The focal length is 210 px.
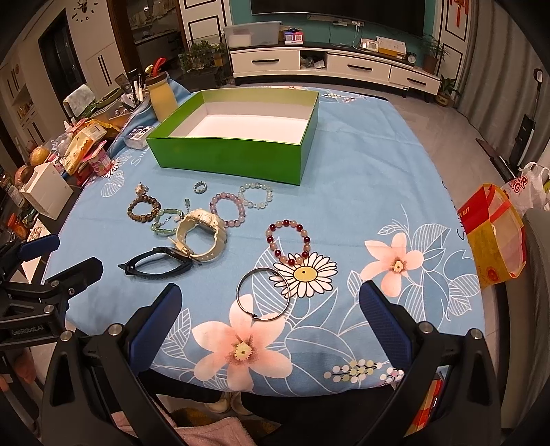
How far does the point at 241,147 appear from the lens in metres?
0.28

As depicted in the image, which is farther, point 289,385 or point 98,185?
point 98,185

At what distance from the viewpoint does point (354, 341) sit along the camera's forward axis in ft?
0.61

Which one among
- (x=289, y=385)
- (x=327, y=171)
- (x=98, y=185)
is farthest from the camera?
(x=98, y=185)

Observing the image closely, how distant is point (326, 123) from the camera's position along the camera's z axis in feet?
1.34

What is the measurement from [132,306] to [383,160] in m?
0.46

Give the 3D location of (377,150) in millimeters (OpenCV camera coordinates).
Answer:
(202, -140, 354)

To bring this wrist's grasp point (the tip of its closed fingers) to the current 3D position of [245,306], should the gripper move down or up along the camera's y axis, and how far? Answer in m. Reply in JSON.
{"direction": "down", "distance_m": 0.054}

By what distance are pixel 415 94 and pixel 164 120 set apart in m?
2.43

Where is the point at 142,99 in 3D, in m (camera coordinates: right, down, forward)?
(-0.374, -0.359, 0.449)

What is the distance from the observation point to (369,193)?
0.970 ft

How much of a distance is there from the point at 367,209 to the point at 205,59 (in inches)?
82.95

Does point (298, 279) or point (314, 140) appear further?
point (314, 140)

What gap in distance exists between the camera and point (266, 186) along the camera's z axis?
0.31 metres

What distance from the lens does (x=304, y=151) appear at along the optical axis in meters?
0.29

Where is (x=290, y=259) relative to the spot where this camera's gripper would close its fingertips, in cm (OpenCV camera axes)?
(2.0, 0.5, 11.1)

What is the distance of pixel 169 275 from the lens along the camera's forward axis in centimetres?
24.1

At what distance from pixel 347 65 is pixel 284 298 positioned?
1.98m

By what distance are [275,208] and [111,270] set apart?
0.27 metres

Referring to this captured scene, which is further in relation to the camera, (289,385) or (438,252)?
(438,252)

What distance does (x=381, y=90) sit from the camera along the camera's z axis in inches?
61.00

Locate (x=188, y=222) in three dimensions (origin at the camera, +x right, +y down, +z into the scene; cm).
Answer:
(-10.9, -0.1, 26.3)

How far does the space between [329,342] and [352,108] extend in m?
0.51

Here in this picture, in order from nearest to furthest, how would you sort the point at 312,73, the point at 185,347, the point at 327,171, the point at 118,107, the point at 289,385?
the point at 289,385, the point at 185,347, the point at 327,171, the point at 118,107, the point at 312,73

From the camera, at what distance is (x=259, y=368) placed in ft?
0.58

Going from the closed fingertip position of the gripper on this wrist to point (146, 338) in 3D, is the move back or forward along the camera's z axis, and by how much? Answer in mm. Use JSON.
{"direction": "back", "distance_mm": 63}

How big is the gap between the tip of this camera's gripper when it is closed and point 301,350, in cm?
11.4
